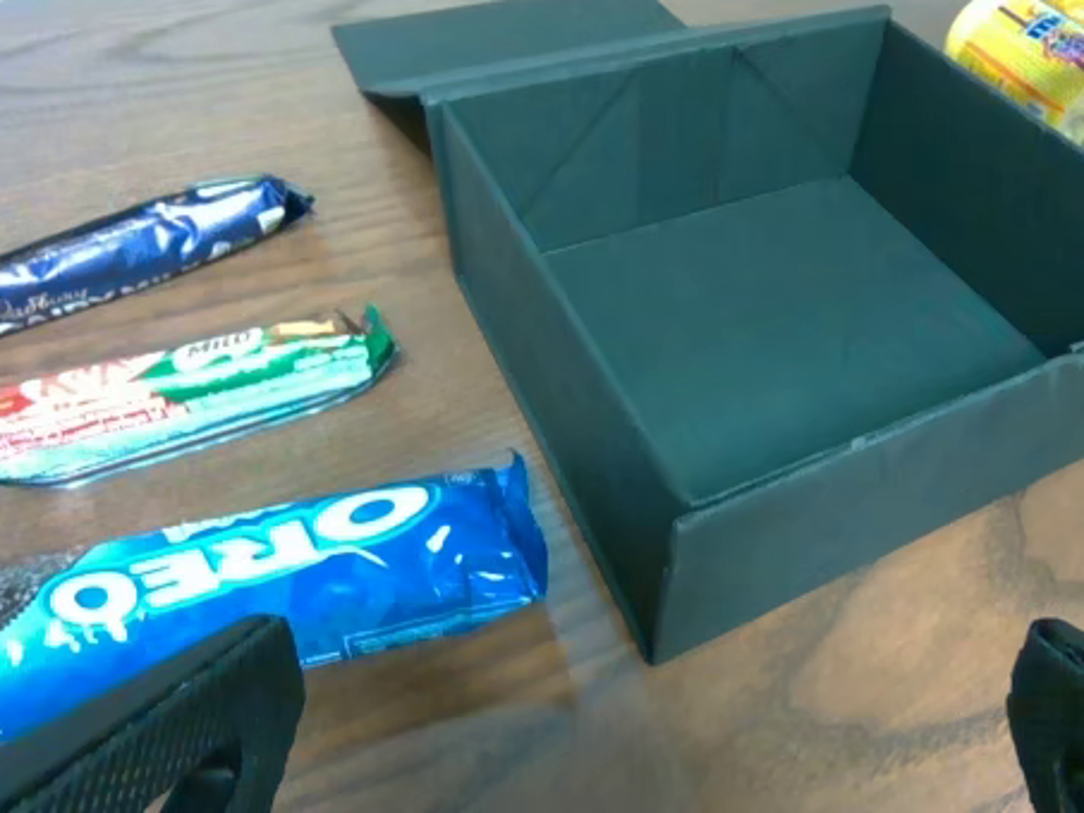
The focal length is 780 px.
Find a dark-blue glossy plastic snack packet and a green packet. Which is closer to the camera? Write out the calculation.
Dark-blue glossy plastic snack packet: at (125, 252), depth: about 28.9 cm
Green packet: at (108, 417), depth: about 23.7 cm
Depths: 23.7 < 28.9
Answer: green packet
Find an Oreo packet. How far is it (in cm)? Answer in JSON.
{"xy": [396, 563], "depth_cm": 19.8}
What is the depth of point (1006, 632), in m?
0.232
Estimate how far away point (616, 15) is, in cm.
48.4
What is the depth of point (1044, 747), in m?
0.087
